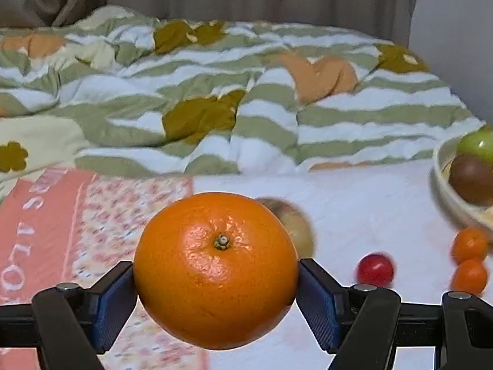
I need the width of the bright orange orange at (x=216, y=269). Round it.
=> The bright orange orange at (x=216, y=269): about 0.05 m.
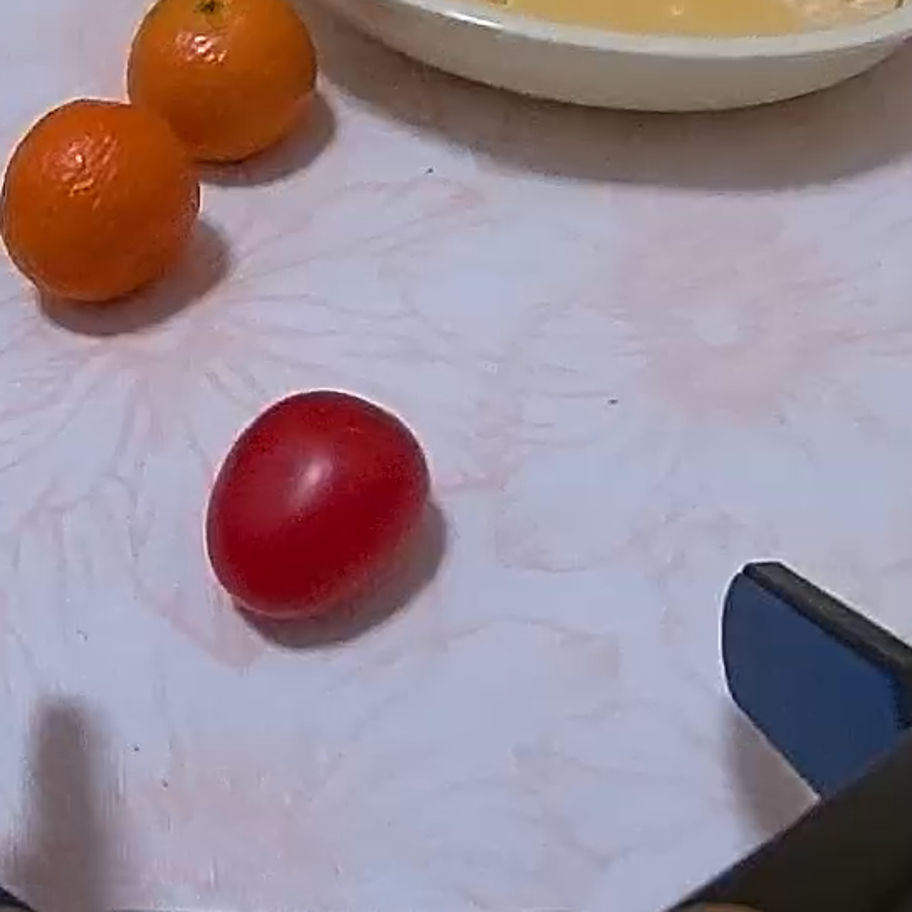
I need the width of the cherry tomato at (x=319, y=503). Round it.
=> The cherry tomato at (x=319, y=503): about 0.03 m.
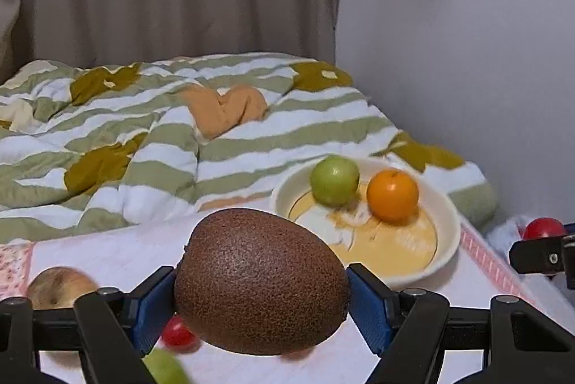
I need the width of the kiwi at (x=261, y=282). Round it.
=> The kiwi at (x=261, y=282): about 0.06 m.
